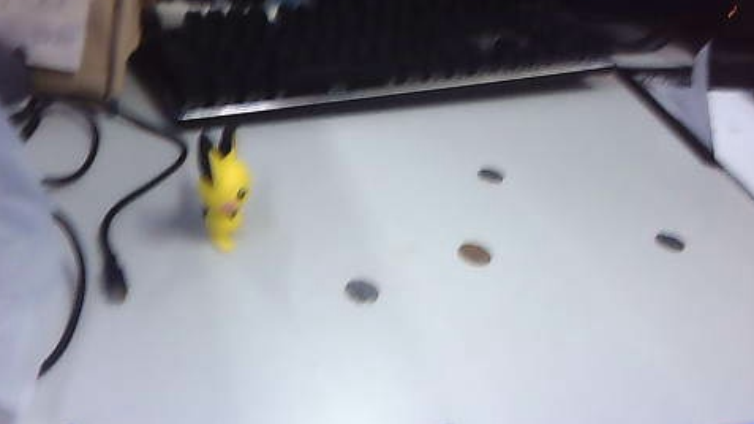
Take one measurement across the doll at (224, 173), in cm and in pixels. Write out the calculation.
Physical size ≈ 7.1 cm
Endpoints: (224, 128), (224, 250)
Size in the image = 250 - 128 = 122 px
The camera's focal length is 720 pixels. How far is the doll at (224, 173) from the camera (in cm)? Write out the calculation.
Distance = focal length · physical size / size in the image = 720 · 7.1 / 122 = 41.9 cm
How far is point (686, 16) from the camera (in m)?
0.844
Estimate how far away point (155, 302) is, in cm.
36.9
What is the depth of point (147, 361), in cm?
33.5
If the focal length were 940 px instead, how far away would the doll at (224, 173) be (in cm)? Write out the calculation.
Distance = focal length · physical size / size in the image = 940 · 7.1 / 122 = 54.7 cm
